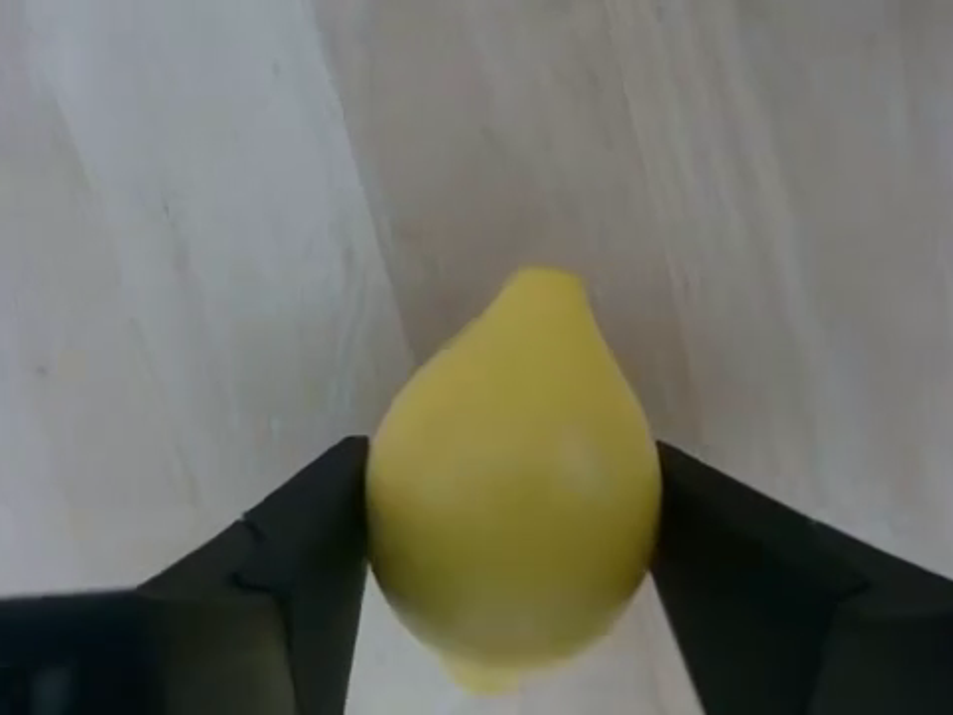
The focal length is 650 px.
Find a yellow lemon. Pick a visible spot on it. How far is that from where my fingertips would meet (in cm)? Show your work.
Where the fingertips would meet: at (519, 477), depth ≈ 11.0 cm
Yellow lemon: at (513, 467), depth ≈ 8.0 cm
Forward = object depth - fingertip depth = 8.0 - 11.0 = -3.0 cm
Right of the fingertips ≈ -0.4 cm
Down from the fingertips ≈ -0.6 cm
Total distance = √(forward² + right² + down²) = √((-3.0)² + (-0.4)² + (-0.6)²) = 3.1 cm
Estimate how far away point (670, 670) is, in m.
0.122
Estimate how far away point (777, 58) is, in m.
0.105
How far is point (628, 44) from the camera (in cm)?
10.5
